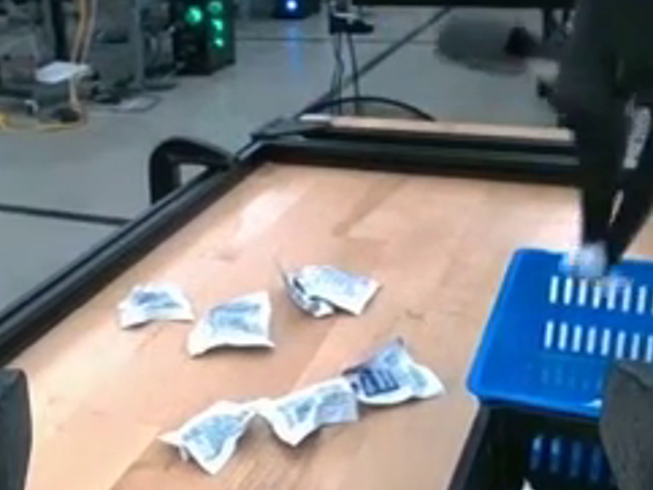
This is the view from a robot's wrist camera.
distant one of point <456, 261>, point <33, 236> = point <33, 236>
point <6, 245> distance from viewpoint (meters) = 2.35
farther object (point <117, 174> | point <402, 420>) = point <117, 174>
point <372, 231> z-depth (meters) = 0.67
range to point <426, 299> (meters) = 0.56
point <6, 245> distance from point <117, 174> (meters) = 0.58
